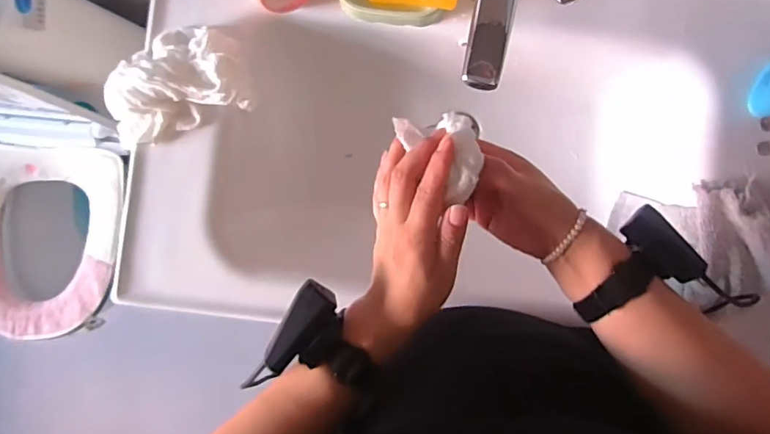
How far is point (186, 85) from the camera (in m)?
0.53
